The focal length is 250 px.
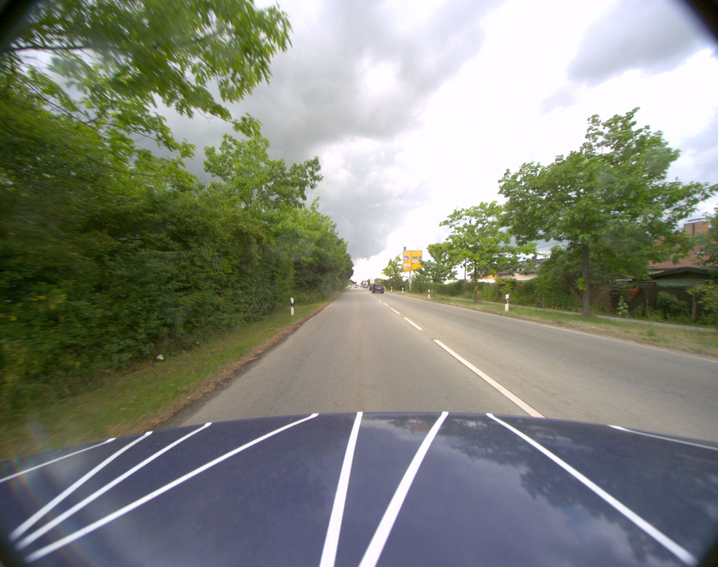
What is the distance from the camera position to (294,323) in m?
10.3

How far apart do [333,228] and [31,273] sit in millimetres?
18040

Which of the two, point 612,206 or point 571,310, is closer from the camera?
point 612,206

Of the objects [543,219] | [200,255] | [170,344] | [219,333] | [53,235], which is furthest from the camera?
[543,219]

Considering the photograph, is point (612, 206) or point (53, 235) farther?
point (612, 206)

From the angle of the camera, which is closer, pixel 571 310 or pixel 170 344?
pixel 170 344

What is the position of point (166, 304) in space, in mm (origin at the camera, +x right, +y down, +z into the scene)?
(-3932, 377, 5116)

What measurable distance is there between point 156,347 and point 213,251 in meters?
2.72

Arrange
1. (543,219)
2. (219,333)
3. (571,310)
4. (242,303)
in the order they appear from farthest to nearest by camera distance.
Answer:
(571,310)
(543,219)
(242,303)
(219,333)

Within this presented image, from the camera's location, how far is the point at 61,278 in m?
3.77

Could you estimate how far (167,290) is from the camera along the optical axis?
5304 mm

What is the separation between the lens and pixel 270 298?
11676 millimetres

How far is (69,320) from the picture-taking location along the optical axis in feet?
10.5

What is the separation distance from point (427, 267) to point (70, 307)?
27.3 meters

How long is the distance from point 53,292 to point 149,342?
76.8 inches

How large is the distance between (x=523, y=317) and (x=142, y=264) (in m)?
13.3

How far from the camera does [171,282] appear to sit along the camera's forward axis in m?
5.49

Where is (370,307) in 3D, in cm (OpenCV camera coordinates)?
(70, 145, 1699)

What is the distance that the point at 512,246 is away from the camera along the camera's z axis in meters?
17.3

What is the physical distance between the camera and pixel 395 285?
5167 cm

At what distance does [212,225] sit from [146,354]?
3383mm

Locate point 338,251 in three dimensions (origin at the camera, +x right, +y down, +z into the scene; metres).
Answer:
(-2.11, -3.35, 24.39)

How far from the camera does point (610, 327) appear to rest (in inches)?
356
